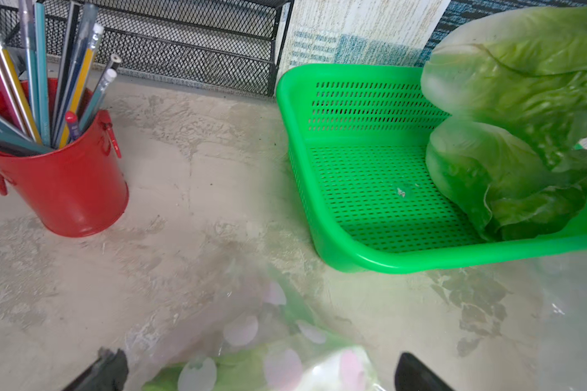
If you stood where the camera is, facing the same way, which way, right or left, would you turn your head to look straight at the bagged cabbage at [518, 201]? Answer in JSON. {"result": "right"}
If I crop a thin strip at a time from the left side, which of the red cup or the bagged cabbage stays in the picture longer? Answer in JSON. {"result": "the bagged cabbage"}
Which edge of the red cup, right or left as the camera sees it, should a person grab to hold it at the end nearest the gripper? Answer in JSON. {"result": "right"}
